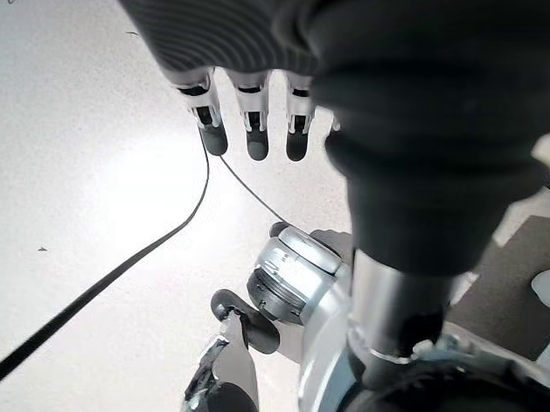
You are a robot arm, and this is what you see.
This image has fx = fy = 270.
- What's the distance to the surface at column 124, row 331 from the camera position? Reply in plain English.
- From where the picture was taken, the surface at column 124, row 331 is about 63.6cm away.
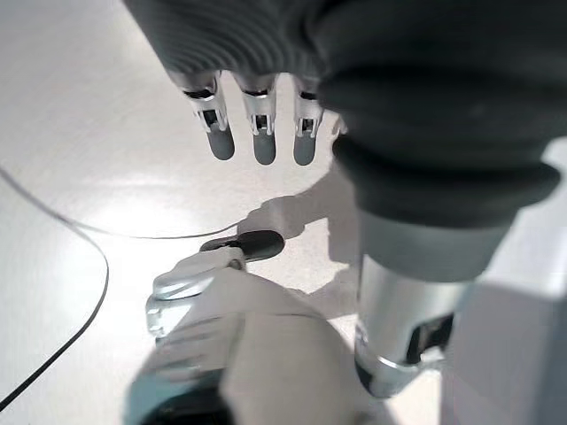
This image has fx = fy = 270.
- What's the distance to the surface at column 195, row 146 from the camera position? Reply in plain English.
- From where the picture was taken, the surface at column 195, row 146 is about 65.4cm away.
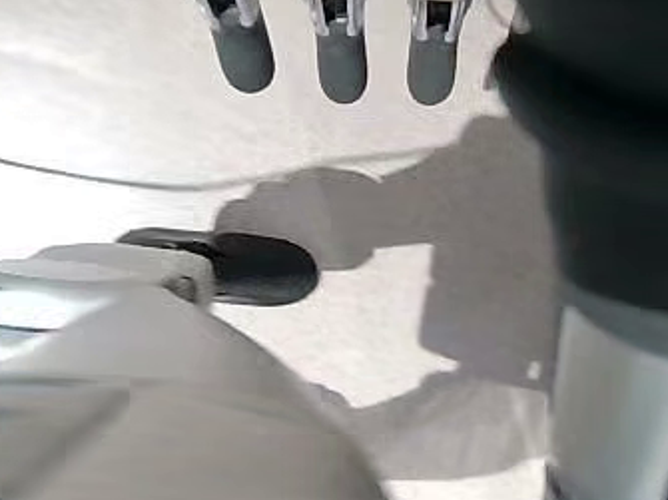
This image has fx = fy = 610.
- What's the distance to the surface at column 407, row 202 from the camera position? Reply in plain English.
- From where the picture was taken, the surface at column 407, row 202 is about 67.0cm away.
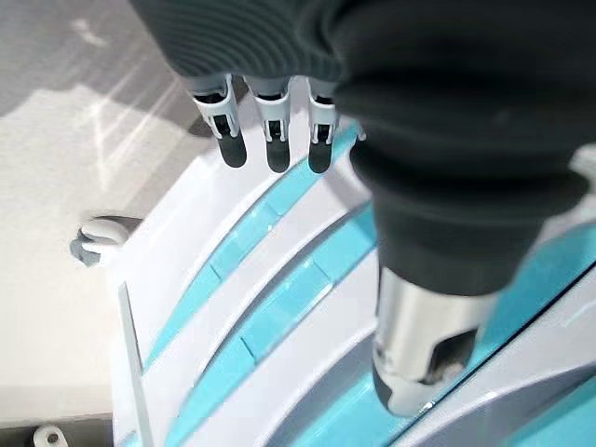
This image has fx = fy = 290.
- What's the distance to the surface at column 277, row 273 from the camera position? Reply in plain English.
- From where the picture was taken, the surface at column 277, row 273 is about 27.7cm away.
